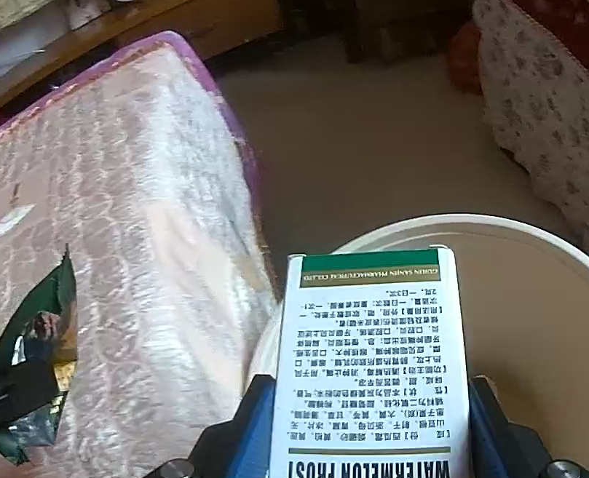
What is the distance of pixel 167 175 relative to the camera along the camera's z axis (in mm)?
357

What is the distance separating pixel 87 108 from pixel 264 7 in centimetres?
99.4

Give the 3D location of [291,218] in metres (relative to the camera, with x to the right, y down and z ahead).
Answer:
(-0.007, -0.044, 0.978)

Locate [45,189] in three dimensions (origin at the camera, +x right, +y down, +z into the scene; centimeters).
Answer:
(-25.9, -5.3, 40.9)

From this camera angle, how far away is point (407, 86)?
1.20m

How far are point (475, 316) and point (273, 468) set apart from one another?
33.0 cm

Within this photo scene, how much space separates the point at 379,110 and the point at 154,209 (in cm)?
95.5

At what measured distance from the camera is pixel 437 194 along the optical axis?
88.0 centimetres

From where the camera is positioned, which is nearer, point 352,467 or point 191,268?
point 352,467

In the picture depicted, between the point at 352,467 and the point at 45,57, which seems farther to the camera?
the point at 45,57

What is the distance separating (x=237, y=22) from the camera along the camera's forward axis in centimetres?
134.2

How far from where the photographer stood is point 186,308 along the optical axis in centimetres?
26.7

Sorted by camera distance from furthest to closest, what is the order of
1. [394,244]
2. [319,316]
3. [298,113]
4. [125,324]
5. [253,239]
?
1. [298,113]
2. [253,239]
3. [394,244]
4. [125,324]
5. [319,316]

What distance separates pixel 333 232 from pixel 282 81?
75.3 cm

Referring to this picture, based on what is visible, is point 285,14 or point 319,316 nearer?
point 319,316

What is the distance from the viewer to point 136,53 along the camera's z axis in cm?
64.3

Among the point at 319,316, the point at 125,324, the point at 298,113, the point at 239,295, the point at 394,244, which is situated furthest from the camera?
the point at 298,113

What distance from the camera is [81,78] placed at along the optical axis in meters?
0.67

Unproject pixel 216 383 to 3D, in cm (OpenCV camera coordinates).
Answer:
(-4.7, 8.4, 25.0)

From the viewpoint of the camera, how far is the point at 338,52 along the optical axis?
4.870 ft

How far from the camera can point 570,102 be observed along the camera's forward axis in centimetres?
52.2

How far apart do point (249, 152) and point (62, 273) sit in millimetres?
651

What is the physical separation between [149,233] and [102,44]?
4.366 ft
